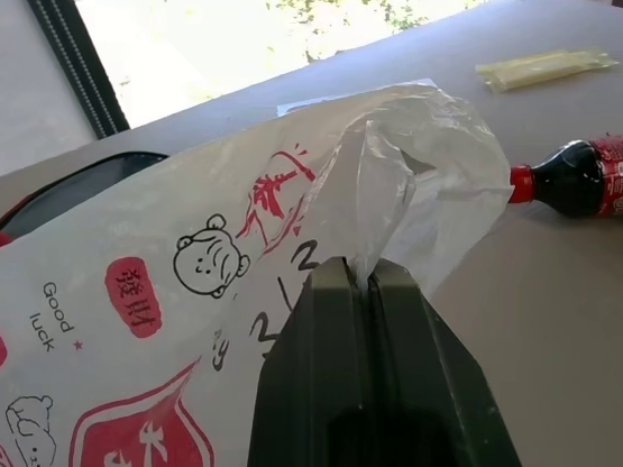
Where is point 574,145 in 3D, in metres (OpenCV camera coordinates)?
(0.201, -0.068, 0.336)

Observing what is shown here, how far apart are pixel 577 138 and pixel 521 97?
10.2 centimetres

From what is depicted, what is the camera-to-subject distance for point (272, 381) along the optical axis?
6.5cm

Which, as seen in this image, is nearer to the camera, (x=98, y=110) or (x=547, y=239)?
(x=547, y=239)

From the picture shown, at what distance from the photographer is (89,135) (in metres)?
1.075

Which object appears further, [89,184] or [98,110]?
[98,110]

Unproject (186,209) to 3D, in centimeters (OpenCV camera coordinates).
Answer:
(-4.6, -0.9, 16.5)

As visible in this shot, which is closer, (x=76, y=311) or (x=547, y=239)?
(x=76, y=311)

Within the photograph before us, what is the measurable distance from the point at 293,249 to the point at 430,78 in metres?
0.514

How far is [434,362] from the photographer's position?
2.52 inches

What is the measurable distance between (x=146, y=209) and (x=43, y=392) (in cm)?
7.6

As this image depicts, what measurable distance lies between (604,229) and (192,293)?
31.7cm

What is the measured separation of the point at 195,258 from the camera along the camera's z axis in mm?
157

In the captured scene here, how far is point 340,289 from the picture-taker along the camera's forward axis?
77 millimetres

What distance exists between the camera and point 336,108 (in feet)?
0.510

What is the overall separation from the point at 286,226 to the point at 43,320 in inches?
4.13

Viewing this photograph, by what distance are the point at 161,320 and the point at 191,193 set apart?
4.8cm

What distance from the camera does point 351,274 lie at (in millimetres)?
86

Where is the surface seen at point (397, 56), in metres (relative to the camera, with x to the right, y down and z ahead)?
(0.126, -0.257, 0.644)

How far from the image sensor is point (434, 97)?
13.5 cm

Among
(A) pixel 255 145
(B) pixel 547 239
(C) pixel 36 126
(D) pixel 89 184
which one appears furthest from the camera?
(C) pixel 36 126

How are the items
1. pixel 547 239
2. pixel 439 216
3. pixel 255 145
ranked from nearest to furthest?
pixel 439 216 < pixel 255 145 < pixel 547 239

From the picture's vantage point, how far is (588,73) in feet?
1.726
